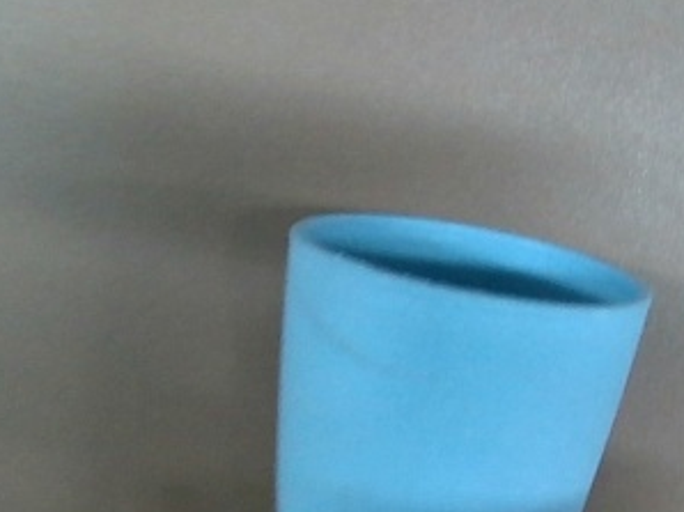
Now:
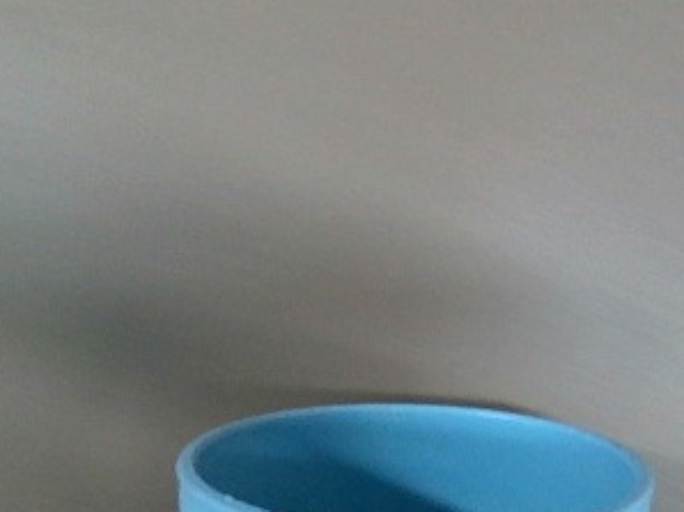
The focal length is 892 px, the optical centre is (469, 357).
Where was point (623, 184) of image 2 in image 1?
out of view
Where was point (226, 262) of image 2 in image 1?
[4, 10]
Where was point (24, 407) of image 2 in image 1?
out of view
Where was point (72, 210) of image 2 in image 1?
out of view
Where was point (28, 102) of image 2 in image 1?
out of view
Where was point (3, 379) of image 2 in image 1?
out of view
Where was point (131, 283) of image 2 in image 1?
out of view
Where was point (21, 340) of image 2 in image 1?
out of view
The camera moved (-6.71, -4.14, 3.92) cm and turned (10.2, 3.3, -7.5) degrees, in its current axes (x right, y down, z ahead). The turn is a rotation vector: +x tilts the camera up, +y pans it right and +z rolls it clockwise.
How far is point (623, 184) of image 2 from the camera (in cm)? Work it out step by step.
In image 1: out of view, so can't triangulate
Estimated depth ≈ 18.3 cm
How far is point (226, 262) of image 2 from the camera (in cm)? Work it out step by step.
In image 1: (4, 10)
Lens distortion: small
Corrected for the turn = (4, 10) rotated by (-10.2, -3.3, 7.5) degrees = (4, 117)
Shift in x = 4 - 226 = -222 px
Pixels from centre = 4 - 469 = -465 px
Depth = (focal length * move right - pixels from centre * move ahead) / shift = (892 * (-6.71) - (-465) * 3.92) / (-222) = (-5985.32 - (-1822.8)) / (-222) = -4162.52 / (-222) = 18.8 cm
